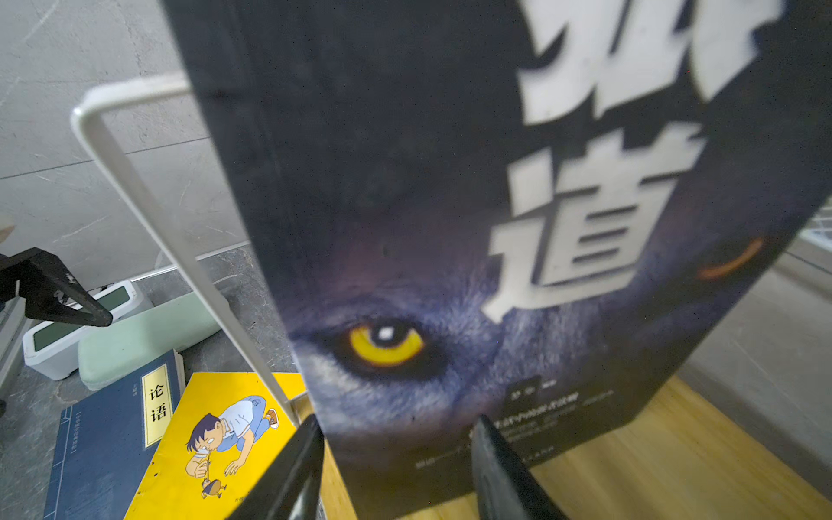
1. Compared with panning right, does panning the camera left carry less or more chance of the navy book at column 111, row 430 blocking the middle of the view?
more
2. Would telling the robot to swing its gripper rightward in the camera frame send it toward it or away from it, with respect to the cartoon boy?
away from it
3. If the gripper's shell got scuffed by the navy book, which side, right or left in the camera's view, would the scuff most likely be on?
left
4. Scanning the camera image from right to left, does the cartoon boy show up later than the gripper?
yes
